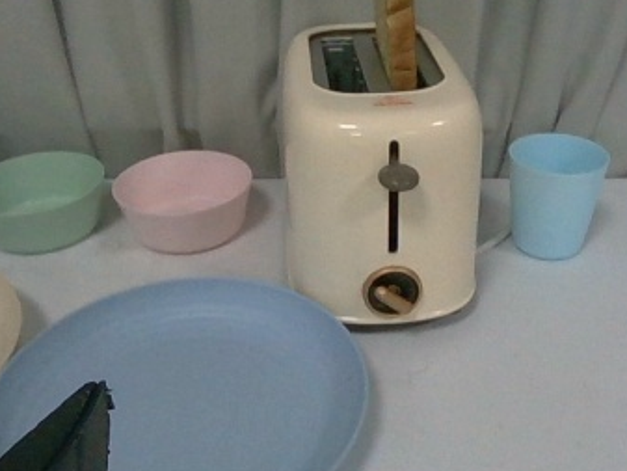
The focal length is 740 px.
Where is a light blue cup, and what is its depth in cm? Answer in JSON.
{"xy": [553, 157], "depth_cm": 61.0}
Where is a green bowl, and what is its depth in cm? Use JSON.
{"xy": [53, 213], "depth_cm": 60.0}
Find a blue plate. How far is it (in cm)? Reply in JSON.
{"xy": [239, 384], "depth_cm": 47.3}
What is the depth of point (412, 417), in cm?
45.1
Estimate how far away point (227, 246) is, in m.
0.624
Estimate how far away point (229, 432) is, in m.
0.437
